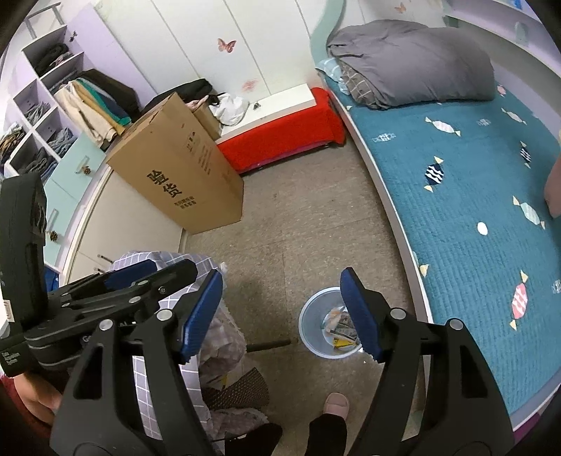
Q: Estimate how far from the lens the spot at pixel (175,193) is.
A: 112.2cm
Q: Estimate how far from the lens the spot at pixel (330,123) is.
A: 122.0cm
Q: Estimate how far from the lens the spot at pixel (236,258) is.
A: 122.2cm
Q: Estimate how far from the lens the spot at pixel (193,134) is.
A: 103.9cm
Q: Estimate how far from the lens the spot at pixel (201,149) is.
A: 109.2cm
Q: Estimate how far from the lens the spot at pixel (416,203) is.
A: 55.4cm
